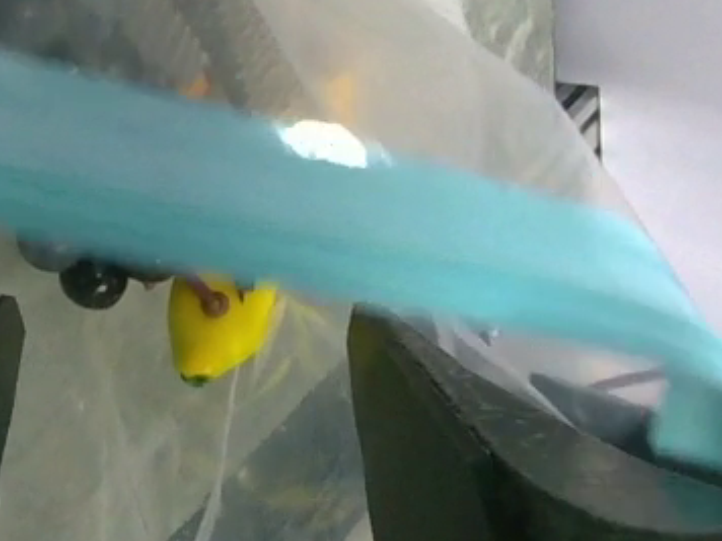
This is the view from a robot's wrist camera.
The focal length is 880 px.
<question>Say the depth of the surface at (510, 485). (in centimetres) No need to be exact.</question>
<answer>8 centimetres</answer>
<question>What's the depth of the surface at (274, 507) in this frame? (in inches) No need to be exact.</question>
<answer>15 inches</answer>
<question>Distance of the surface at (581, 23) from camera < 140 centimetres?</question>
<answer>Yes</answer>
